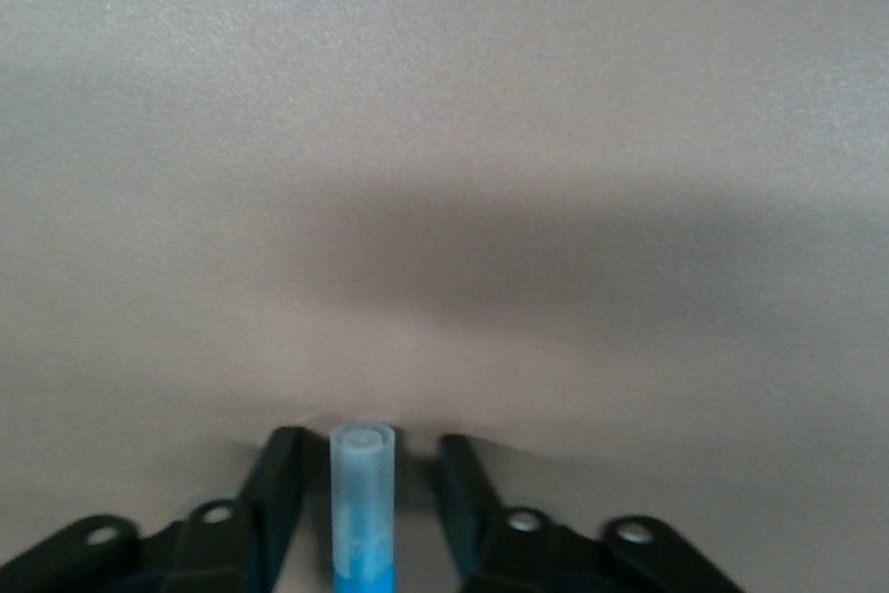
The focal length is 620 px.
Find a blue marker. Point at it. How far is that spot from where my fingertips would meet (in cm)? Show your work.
Where the fingertips would meet: pixel (377, 469), depth ~ 16.4 cm
Blue marker: pixel (363, 561), depth ~ 14.5 cm
Ahead = object depth - fingertip depth = 14.5 - 16.4 = -1.9 cm
Right of the fingertips ~ -0.2 cm
Down from the fingertips ~ 1.5 cm
Straight-line distance = sqrt(ahead**2 + right**2 + down**2) = sqrt((-1.9)**2 + (-0.2)**2 + 1.5**2) = 2.4 cm
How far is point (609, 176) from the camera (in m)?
0.138
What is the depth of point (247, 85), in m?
0.140
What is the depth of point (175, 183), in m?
0.145
